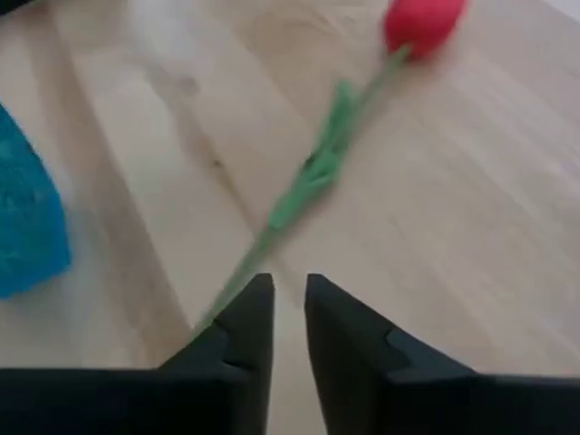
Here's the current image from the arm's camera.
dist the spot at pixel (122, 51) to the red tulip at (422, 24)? ~0.167 m
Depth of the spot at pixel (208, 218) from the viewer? ~0.173 m
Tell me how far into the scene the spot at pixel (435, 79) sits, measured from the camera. ~0.196 m
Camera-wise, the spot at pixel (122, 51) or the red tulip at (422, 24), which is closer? the red tulip at (422, 24)
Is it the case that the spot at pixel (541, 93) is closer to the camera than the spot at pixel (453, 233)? no
